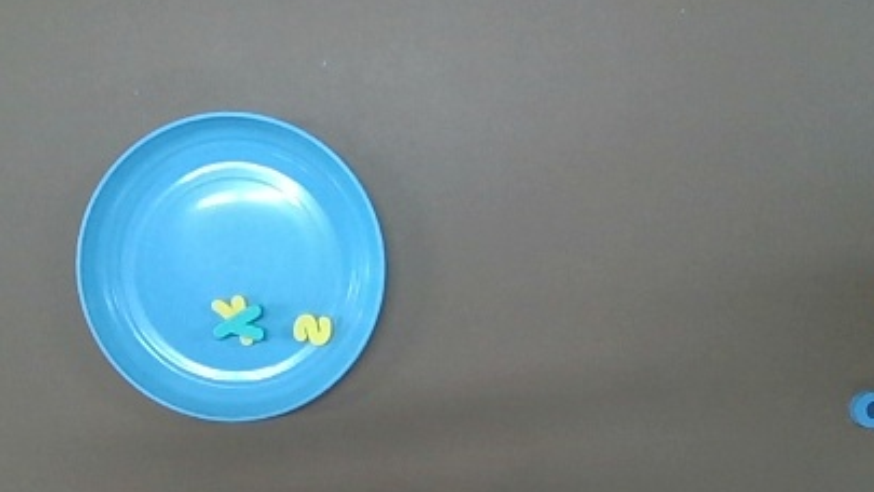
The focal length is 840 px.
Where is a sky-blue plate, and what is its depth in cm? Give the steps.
Pixel: (169, 203)
Opposite edges: (76, 267), (385, 267)
Size in pixels = 385 - 76 = 309 px
True size ≈ 19.7 cm
Depth = focal length * true size / size in pixels = 840 * 19.7 / 309 = 53.6 cm
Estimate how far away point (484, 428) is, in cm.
56.1
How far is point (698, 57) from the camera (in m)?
0.545
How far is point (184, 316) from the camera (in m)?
0.550
